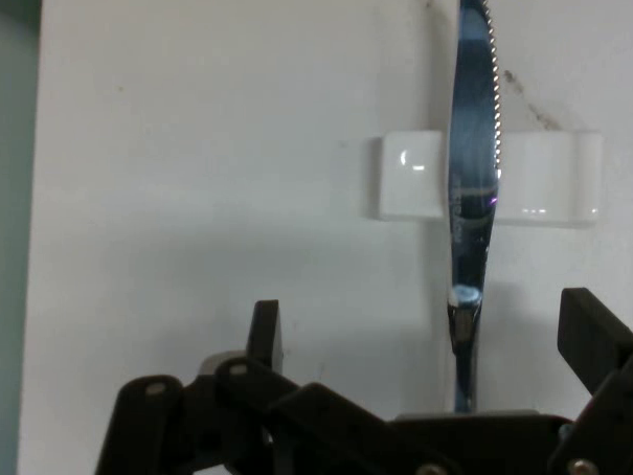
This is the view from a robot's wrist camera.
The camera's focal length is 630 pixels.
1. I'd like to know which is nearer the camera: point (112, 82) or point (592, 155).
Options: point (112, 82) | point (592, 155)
point (592, 155)
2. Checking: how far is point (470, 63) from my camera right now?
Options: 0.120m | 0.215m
0.215m
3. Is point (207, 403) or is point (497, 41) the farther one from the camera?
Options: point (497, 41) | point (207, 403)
point (497, 41)
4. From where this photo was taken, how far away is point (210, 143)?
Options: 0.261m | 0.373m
0.261m
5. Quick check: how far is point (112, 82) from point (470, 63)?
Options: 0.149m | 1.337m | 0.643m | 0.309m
0.149m
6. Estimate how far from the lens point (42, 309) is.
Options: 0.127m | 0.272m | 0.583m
0.272m
